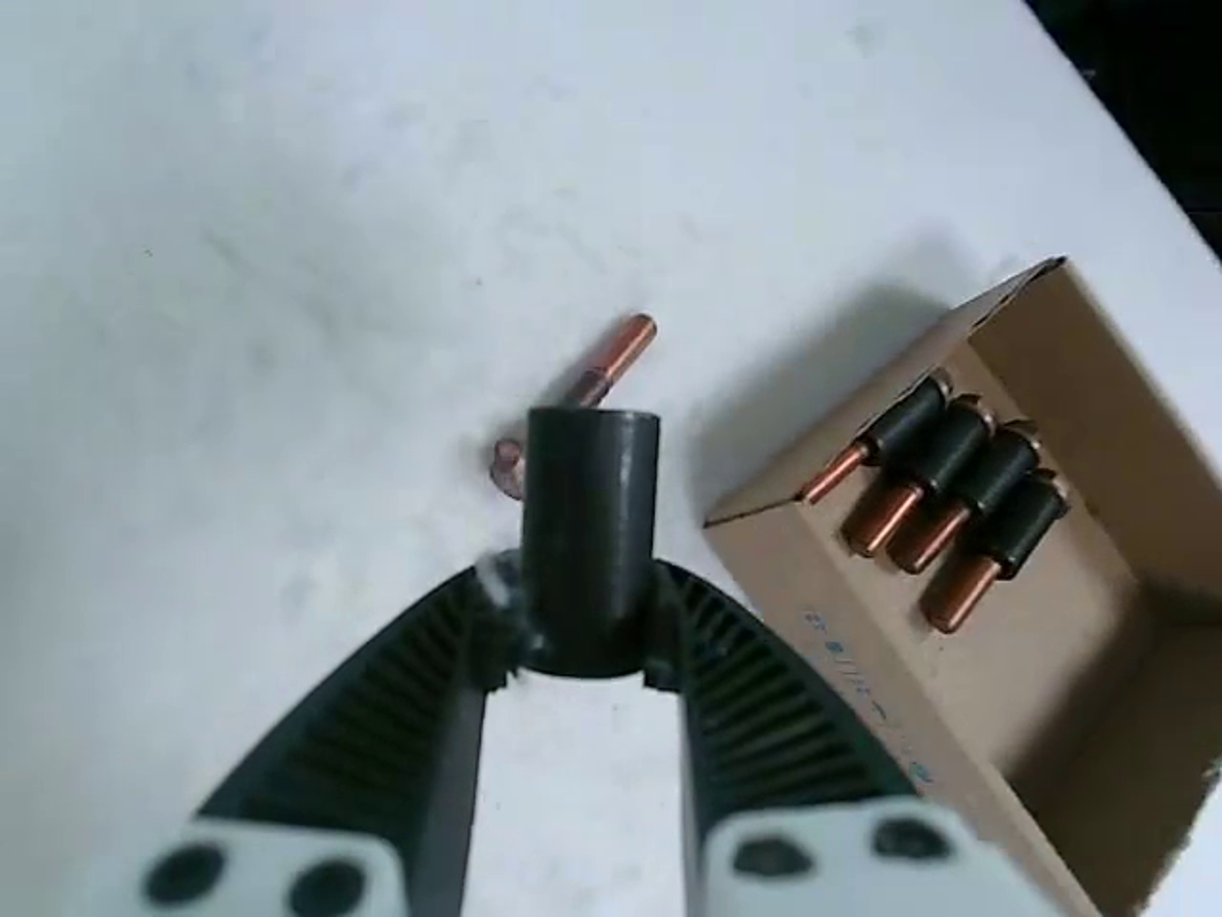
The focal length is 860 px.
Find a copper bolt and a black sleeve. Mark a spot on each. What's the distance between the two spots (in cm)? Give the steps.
Copper bolt: at (587, 383), depth ≈ 25.4 cm
Black sleeve: at (587, 514), depth ≈ 12.1 cm
Difference across the image ≈ 3.1 cm
Depth difference = 25.4 − 12.1 = 13.3 cm
Total distance = √(difference across the image² + depth difference²) = √(3.1² + 13.3²) = 13.7 cm
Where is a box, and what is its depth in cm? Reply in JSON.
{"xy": [841, 572], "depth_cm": 21.7}
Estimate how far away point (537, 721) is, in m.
0.234
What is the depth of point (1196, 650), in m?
0.292
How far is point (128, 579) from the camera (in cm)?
20.8
